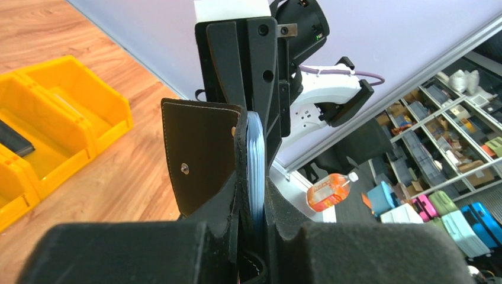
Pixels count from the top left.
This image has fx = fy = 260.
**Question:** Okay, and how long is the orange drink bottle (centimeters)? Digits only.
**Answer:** 20.5

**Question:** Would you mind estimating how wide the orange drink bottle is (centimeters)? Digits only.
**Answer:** 9.8

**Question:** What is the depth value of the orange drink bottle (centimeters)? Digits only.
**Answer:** 90.4

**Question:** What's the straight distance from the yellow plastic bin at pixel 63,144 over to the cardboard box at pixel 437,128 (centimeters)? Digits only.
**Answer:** 560.6

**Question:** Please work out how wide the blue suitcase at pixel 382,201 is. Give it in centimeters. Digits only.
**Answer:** 38.3

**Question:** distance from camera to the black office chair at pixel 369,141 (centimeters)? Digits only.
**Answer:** 251.7

